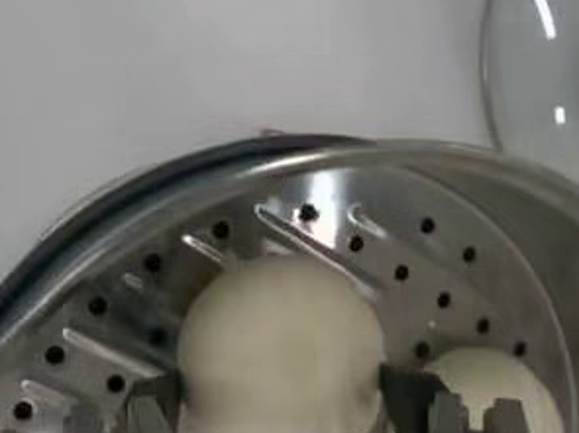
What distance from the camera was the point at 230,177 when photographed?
169 mm

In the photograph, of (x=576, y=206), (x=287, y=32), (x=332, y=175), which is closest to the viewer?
(x=576, y=206)

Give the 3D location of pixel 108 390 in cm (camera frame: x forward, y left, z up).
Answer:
(23.2, 6.6, -6.4)

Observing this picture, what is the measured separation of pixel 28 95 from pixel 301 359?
22.4cm

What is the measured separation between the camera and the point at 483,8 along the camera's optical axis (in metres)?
0.447

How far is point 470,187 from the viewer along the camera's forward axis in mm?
265

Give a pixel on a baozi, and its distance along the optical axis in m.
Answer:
[281, 336], 0.234 m

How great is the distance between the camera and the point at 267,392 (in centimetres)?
23.0

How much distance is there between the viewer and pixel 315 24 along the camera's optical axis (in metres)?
0.407

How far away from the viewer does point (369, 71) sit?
42.2 cm

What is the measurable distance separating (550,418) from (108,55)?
0.292 m

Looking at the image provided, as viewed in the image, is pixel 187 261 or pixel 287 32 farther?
pixel 287 32

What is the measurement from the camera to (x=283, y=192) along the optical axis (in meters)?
0.247

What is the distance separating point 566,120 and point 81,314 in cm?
38.3

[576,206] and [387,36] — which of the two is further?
[387,36]

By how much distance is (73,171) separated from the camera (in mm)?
364

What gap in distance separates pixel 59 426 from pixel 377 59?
0.981 ft

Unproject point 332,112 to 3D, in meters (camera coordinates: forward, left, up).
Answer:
(0.416, -0.027, 0.066)
